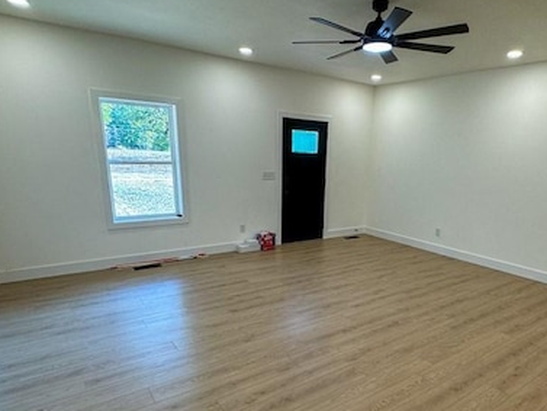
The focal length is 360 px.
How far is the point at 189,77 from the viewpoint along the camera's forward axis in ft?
16.9

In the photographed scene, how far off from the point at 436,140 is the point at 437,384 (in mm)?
4368

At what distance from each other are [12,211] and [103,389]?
9.21ft

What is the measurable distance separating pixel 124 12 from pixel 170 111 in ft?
4.50

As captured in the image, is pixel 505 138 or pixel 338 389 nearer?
pixel 338 389

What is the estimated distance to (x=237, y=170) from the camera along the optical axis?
5617mm

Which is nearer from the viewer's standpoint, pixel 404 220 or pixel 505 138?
pixel 505 138

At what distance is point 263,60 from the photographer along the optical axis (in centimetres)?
538

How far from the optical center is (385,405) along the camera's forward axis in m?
2.06

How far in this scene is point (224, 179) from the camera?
5.54 metres

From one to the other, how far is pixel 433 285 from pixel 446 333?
1.30 meters

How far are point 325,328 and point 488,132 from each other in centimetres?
382

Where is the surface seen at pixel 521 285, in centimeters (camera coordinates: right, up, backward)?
(320, -102, -414)

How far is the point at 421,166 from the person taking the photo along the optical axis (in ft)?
19.4

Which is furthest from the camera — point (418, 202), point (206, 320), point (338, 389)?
point (418, 202)

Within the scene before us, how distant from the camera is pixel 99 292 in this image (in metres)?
4.03

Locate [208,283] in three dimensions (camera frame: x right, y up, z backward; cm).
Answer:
(-74, -96, -428)

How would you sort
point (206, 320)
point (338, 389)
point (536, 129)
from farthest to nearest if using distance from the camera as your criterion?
point (536, 129)
point (206, 320)
point (338, 389)

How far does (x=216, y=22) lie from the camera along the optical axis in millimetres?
3947

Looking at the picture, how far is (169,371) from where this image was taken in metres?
2.53

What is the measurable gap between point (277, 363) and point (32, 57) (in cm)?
407

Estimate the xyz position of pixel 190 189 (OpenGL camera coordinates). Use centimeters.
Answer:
(-111, 17, -528)

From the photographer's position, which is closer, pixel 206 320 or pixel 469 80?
pixel 206 320
